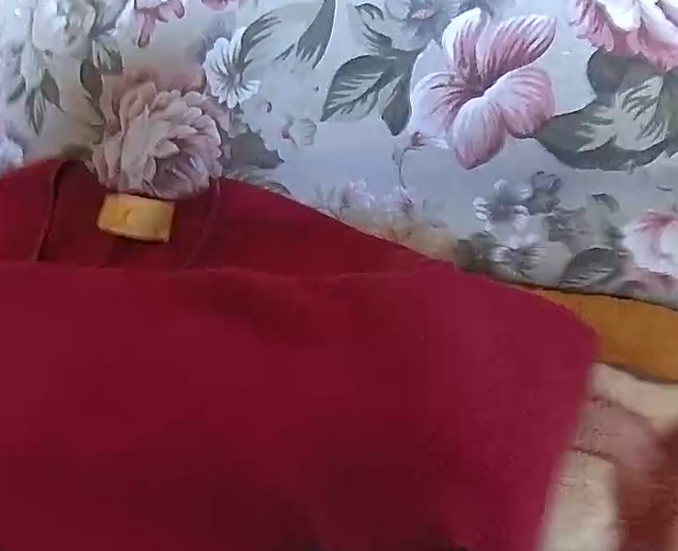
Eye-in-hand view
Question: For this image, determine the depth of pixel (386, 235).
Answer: 25.5 centimetres

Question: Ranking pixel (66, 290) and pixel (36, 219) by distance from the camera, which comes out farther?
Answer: Pixel (36, 219)

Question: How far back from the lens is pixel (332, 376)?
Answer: 15.0 centimetres

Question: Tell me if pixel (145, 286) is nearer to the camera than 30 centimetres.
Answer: Yes

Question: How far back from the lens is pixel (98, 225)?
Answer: 27.4 centimetres

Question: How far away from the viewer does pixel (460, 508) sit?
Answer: 11.5 centimetres

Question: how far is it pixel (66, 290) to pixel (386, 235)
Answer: 13.8 centimetres

